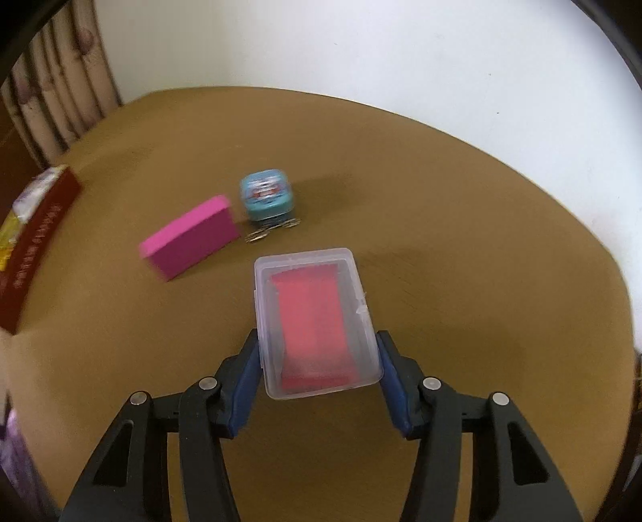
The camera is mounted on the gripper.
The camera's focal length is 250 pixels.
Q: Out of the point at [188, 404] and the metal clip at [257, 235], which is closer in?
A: the point at [188, 404]
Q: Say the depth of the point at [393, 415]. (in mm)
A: about 74 millimeters
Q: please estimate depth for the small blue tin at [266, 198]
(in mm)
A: about 145 millimeters
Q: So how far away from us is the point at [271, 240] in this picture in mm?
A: about 147 millimeters
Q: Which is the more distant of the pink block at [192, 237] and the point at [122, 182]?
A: the point at [122, 182]
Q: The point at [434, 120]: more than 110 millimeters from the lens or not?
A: yes
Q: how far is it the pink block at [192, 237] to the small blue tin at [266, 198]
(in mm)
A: about 50 millimeters
